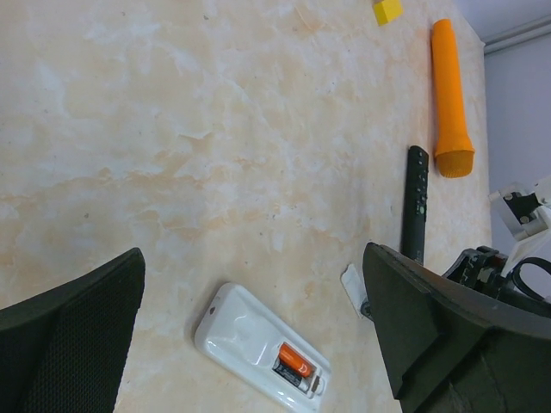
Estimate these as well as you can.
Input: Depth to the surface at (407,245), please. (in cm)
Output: 44.0 centimetres
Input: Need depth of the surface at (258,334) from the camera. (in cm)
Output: 24.9 centimetres
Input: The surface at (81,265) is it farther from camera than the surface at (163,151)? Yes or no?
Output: No
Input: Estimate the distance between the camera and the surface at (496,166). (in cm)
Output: 76.2 centimetres
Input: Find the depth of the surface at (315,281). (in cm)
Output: 32.7 centimetres
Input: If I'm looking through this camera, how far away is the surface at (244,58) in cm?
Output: 28.7 centimetres
